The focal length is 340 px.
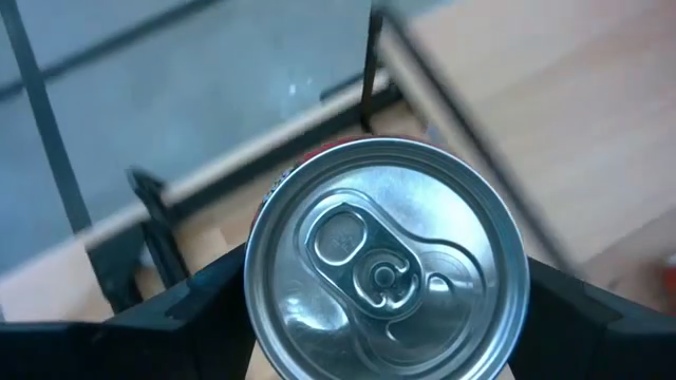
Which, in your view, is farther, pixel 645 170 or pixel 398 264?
pixel 645 170

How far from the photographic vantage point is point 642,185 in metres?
0.211

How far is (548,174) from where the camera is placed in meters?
0.214

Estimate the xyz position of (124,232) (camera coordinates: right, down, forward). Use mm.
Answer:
(-218, 40, 342)

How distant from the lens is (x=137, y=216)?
344 millimetres

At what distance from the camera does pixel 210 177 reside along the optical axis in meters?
0.361

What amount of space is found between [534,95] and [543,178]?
5.7cm

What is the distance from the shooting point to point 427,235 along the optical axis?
0.232 ft

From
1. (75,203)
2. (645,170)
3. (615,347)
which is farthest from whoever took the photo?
(75,203)

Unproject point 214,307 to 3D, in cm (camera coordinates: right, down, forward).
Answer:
(-2.5, 2.3, 6.8)

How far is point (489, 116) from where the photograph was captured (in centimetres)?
22.4

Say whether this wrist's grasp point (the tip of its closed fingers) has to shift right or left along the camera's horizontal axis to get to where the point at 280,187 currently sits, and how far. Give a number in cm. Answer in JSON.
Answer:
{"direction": "left", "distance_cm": 2.3}

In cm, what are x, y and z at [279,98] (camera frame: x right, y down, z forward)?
(-23.1, -35.6, 128.5)

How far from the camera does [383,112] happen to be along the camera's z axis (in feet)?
1.258

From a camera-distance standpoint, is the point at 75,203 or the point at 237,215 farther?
the point at 75,203

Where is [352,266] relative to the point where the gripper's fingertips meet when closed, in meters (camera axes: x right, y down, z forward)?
(-0.008, -0.004, -0.039)

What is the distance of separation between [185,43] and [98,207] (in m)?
0.714

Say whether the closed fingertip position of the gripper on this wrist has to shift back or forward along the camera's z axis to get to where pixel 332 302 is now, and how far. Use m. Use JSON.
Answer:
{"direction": "back", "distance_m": 0.039}

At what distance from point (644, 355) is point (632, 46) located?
0.871ft

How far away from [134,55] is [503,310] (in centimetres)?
166.7

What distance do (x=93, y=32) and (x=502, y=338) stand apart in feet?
6.039

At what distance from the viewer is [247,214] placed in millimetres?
366

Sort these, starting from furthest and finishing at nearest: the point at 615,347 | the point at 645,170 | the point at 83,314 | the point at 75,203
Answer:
the point at 75,203
the point at 83,314
the point at 645,170
the point at 615,347

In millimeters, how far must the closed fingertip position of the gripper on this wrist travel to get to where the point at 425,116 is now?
146

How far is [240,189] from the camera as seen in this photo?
0.371m

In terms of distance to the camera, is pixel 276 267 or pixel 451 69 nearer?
pixel 276 267

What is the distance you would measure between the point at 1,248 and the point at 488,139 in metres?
1.693
